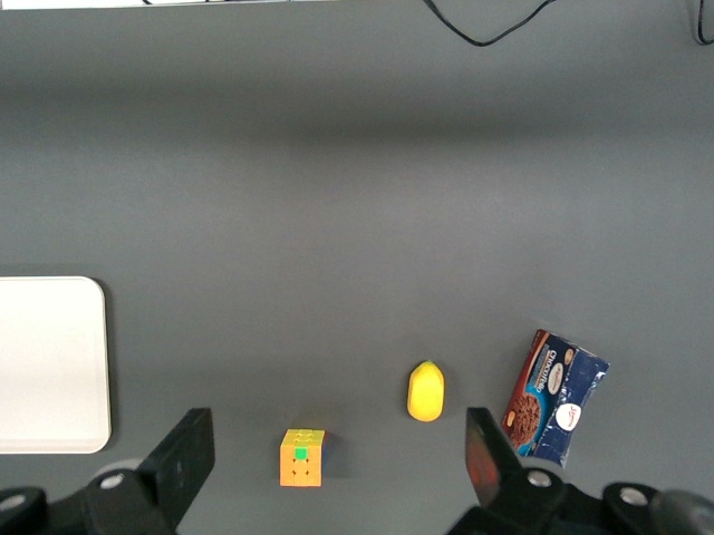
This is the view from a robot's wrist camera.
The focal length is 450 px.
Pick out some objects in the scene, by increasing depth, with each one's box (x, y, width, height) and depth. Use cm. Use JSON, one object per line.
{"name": "blue snack box", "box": [502, 330, 107, 137], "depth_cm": 54.5}
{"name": "yellow cube", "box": [280, 429, 46, 58], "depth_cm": 57.9}
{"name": "yellow oval object", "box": [407, 361, 37, 61], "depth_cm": 58.1}

